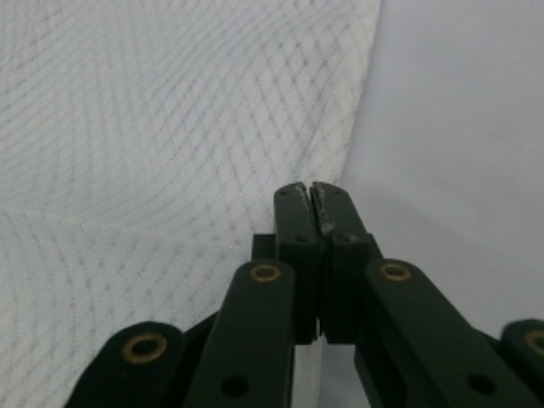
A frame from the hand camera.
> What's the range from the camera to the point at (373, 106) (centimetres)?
13.0 centimetres
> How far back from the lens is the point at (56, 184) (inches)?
5.9 inches
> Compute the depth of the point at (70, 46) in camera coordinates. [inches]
6.9 inches
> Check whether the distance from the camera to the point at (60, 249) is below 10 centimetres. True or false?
False
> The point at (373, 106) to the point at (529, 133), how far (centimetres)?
5.1 centimetres
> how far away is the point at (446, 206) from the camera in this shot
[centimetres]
11.3 centimetres
